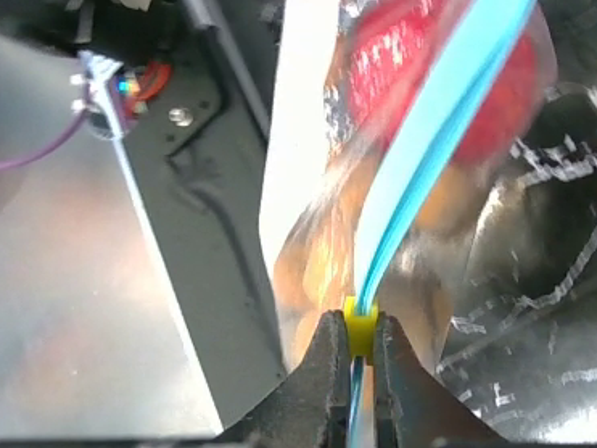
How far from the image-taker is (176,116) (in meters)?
0.485

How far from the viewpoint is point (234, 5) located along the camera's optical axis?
472 mm

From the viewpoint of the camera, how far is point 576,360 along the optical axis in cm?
29.6

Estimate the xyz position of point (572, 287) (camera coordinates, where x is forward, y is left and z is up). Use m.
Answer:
(0.302, -0.137, -0.032)

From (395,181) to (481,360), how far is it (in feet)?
0.704

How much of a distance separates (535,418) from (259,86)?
0.924ft

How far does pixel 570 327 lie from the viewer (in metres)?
0.300

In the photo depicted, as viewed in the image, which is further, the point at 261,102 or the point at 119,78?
the point at 119,78

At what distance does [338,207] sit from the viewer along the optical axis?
183 millimetres

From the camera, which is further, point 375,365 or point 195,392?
point 195,392

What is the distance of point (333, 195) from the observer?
0.187m

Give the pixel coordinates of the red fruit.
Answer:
[404, 78]

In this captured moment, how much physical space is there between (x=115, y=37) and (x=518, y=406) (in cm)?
36.3

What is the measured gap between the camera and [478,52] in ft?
0.479

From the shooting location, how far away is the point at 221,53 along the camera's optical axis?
0.472 meters

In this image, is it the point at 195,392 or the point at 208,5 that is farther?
the point at 208,5

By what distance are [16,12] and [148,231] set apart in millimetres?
175

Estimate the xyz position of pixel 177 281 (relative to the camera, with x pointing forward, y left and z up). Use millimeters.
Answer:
(475, 87, -42)
